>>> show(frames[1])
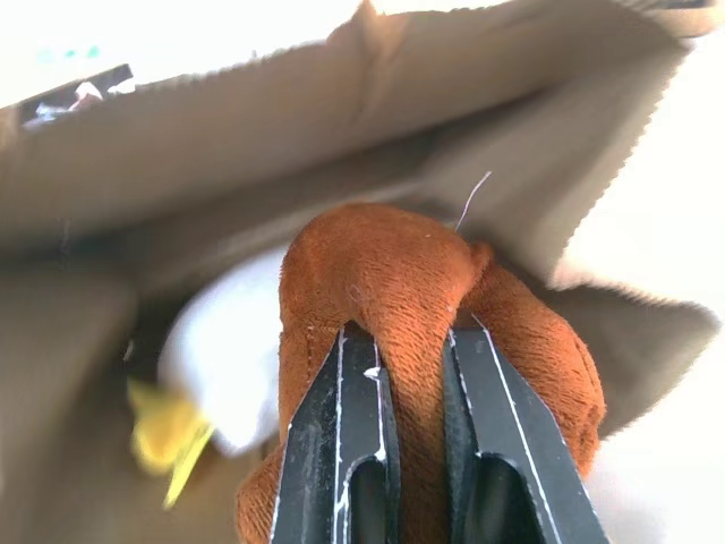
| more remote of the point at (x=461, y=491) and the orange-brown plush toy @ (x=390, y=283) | the orange-brown plush toy @ (x=390, y=283) |
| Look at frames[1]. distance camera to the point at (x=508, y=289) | 4.3 in |
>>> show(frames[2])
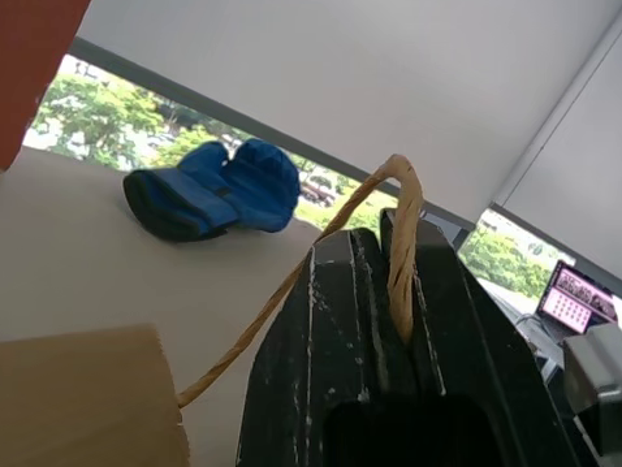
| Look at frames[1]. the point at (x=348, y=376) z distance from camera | 2.8 in |
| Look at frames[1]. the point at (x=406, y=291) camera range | 3.3 in |
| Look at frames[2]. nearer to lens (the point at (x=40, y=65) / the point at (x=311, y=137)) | the point at (x=40, y=65) |
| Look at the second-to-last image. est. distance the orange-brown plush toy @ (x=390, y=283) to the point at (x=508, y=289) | 1.5 in |
